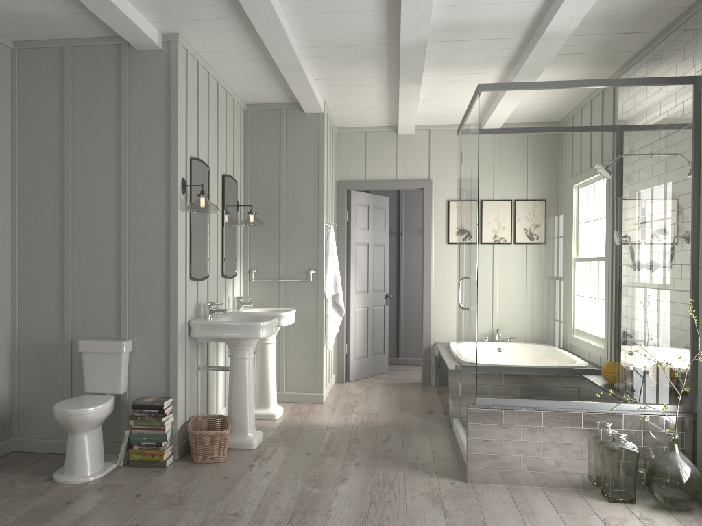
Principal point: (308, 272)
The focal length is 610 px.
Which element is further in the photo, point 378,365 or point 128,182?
point 378,365

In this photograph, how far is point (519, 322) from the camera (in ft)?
11.7

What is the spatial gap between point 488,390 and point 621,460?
0.77 metres

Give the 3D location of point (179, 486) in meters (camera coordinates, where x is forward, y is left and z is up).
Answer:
(3.49, 0.74, -1.24)

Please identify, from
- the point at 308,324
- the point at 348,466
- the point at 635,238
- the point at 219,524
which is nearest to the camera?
the point at 219,524

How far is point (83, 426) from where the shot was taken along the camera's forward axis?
3.58 metres

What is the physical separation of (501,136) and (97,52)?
2659 mm

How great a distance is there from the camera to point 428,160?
6452 millimetres

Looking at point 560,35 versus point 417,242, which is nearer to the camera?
point 560,35

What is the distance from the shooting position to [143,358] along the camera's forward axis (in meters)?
4.00

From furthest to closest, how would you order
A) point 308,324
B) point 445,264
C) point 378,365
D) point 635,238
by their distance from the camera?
point 378,365, point 445,264, point 308,324, point 635,238

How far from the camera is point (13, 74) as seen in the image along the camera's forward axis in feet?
13.4

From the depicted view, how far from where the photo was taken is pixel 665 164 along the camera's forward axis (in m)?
3.44

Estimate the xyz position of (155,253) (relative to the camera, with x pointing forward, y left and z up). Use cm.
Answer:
(397, 101, 13)

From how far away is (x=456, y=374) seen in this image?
478 centimetres

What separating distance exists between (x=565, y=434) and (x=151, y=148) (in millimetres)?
3096

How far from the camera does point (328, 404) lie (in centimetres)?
557

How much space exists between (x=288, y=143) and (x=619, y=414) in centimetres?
355

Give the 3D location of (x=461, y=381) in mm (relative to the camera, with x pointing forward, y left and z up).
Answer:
(4430, -1114, -800)

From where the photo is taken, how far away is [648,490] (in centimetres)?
324

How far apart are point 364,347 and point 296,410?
1734 millimetres

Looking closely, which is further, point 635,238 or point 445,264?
point 445,264

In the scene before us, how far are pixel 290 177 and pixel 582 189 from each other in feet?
9.13
